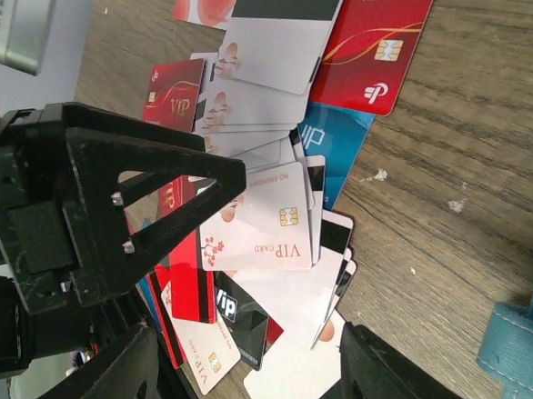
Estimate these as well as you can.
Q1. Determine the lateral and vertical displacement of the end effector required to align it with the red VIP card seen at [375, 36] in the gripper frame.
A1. 5.6 cm right, 7.8 cm up

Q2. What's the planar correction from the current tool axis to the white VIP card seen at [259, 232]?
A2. 0.6 cm right, 2.0 cm down

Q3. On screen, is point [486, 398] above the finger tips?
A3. no

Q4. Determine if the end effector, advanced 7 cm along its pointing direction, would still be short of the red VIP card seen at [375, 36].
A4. yes

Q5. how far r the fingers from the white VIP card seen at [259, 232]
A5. around 10.8 cm

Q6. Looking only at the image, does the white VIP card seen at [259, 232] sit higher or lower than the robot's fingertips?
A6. higher

